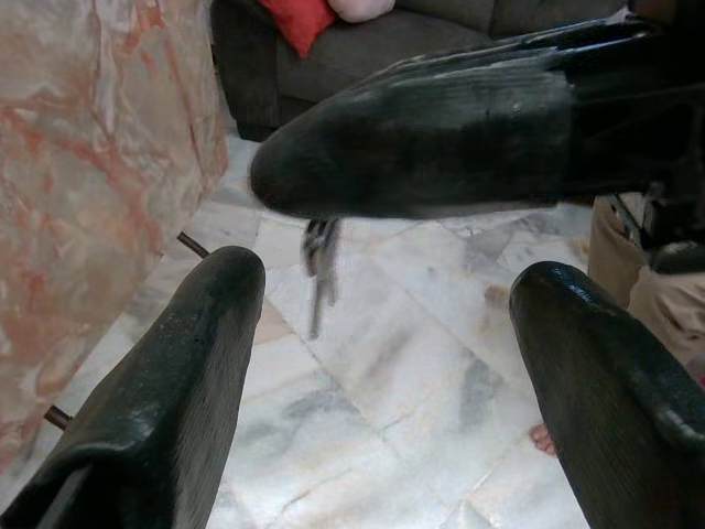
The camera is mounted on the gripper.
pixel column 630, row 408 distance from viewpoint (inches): 2.5
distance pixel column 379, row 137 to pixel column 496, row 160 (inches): 0.9
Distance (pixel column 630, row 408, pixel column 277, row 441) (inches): 33.7
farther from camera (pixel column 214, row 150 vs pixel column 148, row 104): pixel column 214, row 150
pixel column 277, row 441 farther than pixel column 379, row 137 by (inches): 29.6
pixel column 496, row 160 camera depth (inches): 3.1
